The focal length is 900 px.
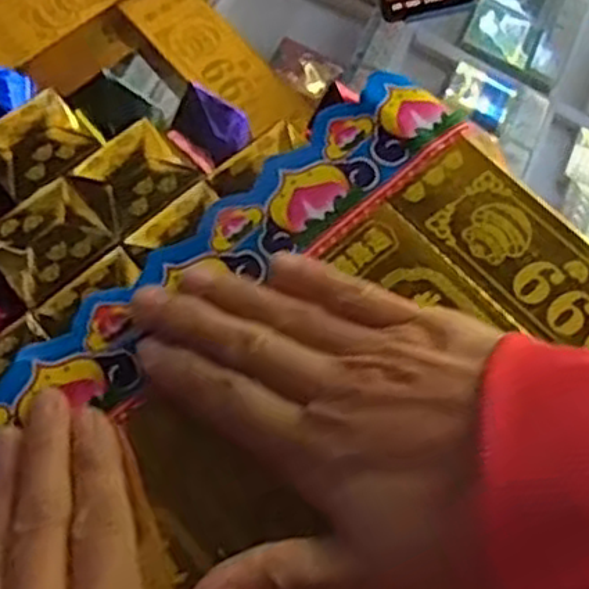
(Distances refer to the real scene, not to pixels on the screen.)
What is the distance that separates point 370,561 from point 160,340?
0.111 metres

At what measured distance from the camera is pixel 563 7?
0.776 metres

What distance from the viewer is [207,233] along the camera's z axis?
0.350 metres

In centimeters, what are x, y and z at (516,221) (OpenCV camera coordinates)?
(8.4, -2.8, 33.2)

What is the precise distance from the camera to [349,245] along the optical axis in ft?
1.106

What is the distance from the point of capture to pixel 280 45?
2.362 feet

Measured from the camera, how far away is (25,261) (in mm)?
363

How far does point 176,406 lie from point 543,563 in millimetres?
135

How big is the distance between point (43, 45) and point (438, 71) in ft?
1.151

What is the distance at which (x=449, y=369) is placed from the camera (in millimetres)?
269

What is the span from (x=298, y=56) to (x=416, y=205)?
1.362 ft

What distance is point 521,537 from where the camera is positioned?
0.237 metres

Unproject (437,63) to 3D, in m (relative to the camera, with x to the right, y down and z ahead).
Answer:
(0.123, -0.198, 0.753)

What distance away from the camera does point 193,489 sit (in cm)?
30.9

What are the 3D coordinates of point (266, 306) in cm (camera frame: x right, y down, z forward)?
(-0.9, 0.4, 31.7)

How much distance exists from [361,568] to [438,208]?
0.140 metres

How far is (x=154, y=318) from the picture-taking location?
327 millimetres

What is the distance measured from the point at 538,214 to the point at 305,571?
0.515ft
